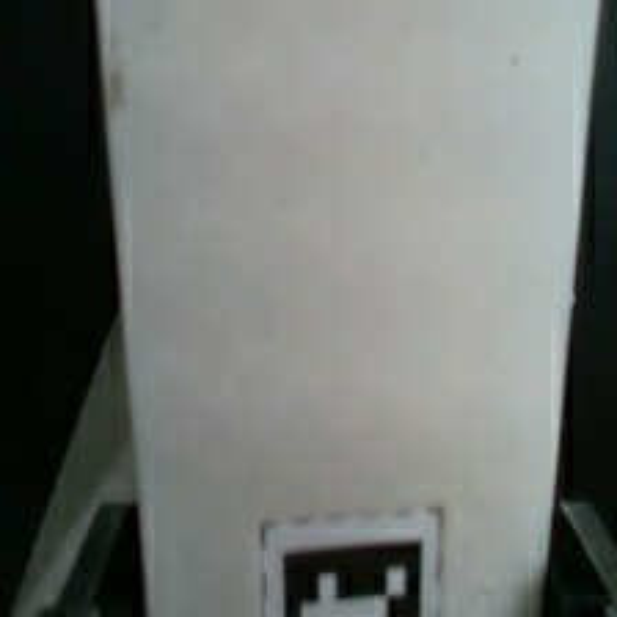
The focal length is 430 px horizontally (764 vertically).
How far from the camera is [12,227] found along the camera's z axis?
0.653 feet

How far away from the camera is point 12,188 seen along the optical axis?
0.645 ft

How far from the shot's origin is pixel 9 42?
0.188 metres

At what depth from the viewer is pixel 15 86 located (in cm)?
19.1

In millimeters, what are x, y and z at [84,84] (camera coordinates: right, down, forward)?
(-103, -56, 197)

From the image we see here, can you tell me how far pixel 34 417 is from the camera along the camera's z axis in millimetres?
213

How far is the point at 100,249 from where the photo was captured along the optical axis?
0.207m

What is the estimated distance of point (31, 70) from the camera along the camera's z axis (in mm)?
192

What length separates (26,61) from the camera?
0.625 ft

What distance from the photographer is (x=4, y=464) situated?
8.37 inches
